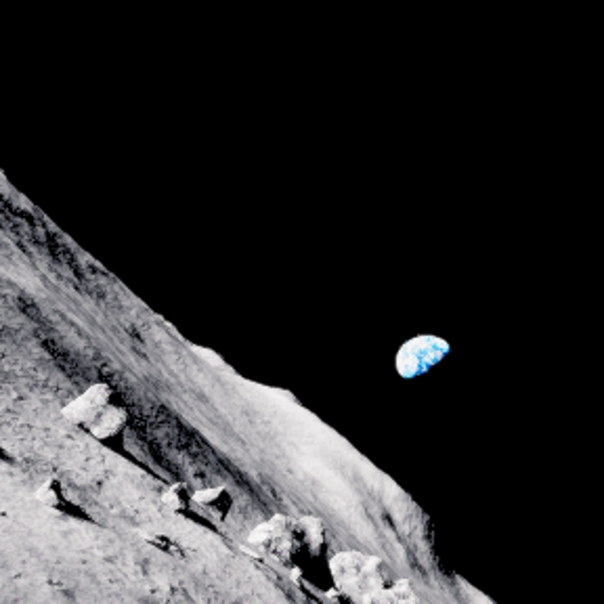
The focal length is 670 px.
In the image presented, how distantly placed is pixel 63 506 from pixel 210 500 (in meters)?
44.8

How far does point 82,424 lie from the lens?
61951mm

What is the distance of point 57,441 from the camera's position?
51.0 m

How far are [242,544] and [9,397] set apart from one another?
80.8ft

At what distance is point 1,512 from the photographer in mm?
23439

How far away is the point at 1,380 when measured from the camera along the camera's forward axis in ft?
188

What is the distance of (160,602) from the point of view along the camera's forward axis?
24.8 metres

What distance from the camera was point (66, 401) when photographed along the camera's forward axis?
229ft

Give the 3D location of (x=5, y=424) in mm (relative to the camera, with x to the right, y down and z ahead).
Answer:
(-20765, 8938, 46107)

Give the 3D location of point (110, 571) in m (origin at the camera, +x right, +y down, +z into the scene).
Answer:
(-7.40, 10.50, 24.52)

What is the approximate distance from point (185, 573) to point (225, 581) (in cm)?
474

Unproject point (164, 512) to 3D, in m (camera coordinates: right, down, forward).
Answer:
(-10.56, 16.46, 49.50)

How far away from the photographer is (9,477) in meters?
32.7

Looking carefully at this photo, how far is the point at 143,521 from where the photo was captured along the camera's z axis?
42.3 metres

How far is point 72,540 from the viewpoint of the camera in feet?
87.8
